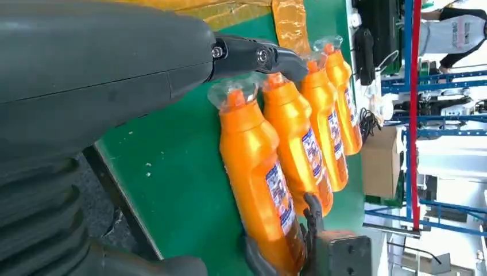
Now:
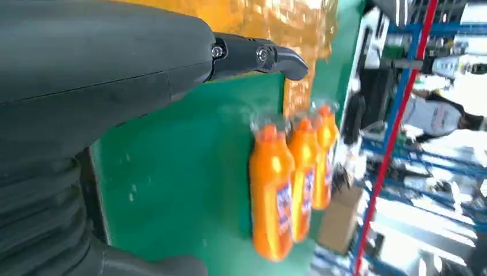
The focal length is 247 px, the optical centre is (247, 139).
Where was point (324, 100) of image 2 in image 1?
[324, 39]
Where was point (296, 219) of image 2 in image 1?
[331, 167]
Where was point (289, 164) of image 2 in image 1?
[306, 109]
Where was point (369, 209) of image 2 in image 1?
[410, 148]
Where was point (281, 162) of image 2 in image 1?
[296, 109]
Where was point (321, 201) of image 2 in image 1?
[353, 144]
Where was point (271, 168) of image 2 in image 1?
[288, 116]
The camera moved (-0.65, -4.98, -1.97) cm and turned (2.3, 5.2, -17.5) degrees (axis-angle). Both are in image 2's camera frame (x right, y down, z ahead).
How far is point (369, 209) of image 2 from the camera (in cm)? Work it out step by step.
In image 1: (410, 148)
Lens distortion: small
Corrected for the turn = (410, 148) rotated by (-2.3, -5.2, 17.5) degrees = (370, 200)
Parallax in y = 200 - 209 = -9 px, too small to triangulate
Depth by eye ~ 202.7 cm
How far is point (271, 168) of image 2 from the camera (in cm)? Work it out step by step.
In image 1: (288, 116)
Lens distortion: small
Corrected for the turn = (288, 116) rotated by (-2.3, -5.2, 17.5) degrees = (269, 136)
Parallax in y = 136 - 168 = -32 px
Pixels from centre = 136 - 139 = -3 px
Depth = (focal length * move down - pixels from centre * move ahead) / parallax = (247 * (-4.98) - (-3) * (-1.97)) / (-32) = (-1230.06 - 5.91) / (-32) = -1235.97 / (-32) = 38.6 cm
